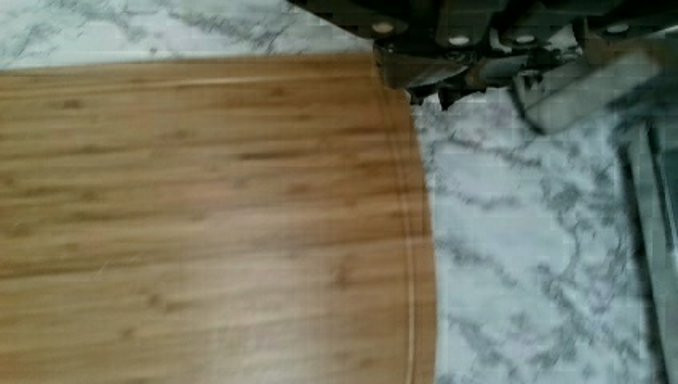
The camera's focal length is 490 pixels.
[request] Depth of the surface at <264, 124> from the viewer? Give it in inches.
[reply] ~15.9 inches
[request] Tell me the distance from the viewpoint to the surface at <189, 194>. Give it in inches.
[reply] ~15.2 inches
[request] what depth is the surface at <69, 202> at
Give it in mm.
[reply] ~376 millimetres
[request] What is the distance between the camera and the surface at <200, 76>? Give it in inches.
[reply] ~15.9 inches
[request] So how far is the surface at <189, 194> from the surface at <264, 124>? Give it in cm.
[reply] ~8.2 centimetres
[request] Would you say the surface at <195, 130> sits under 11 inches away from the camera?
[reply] no
